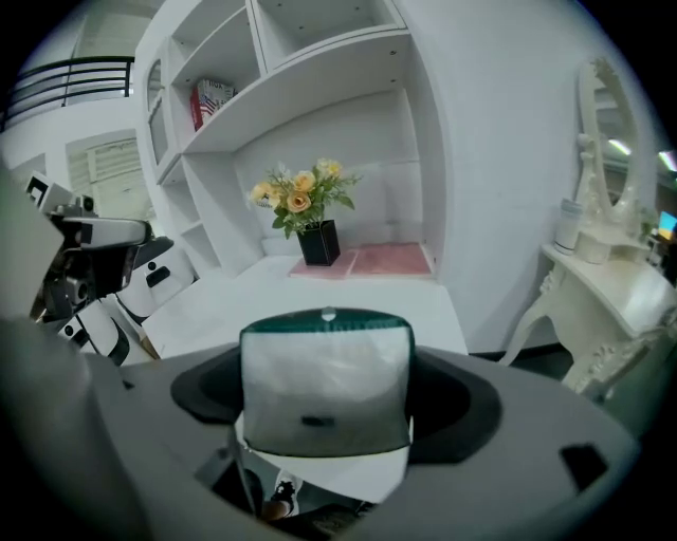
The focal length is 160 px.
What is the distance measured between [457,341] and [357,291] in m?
0.224

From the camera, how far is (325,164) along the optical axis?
0.261 metres

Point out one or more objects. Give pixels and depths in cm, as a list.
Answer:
- flowers [307, 200]: 28.0 cm

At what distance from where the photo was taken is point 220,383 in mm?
54

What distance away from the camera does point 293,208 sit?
284 millimetres

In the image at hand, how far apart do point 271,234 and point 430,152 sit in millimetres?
667

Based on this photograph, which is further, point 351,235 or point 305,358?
point 351,235

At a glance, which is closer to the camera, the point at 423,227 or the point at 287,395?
the point at 287,395

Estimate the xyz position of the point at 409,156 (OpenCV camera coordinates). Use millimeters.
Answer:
(237, -343, 400)

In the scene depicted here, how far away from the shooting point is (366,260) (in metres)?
0.467

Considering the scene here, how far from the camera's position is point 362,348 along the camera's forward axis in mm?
67

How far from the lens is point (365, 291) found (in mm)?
359

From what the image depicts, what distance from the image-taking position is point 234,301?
1.431ft

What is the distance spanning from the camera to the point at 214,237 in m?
0.514

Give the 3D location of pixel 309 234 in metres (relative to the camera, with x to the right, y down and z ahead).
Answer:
(-0.063, -0.100, 0.440)

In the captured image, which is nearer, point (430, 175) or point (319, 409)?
point (319, 409)

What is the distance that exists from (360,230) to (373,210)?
0.285 ft

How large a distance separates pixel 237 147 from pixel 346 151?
46.4 cm
